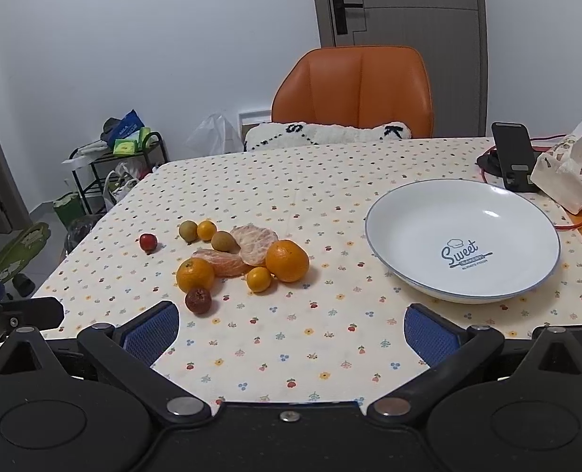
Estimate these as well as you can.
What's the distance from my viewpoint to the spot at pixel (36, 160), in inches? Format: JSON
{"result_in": 85.4}
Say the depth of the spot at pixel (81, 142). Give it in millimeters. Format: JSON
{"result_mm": 2053}
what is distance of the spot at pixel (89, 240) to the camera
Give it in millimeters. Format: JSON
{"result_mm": 481}
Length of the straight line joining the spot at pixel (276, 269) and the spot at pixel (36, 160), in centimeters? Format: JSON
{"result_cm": 274.5}
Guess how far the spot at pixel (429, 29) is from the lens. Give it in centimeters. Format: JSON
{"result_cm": 145.2}
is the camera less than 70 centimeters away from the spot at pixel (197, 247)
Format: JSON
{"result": true}
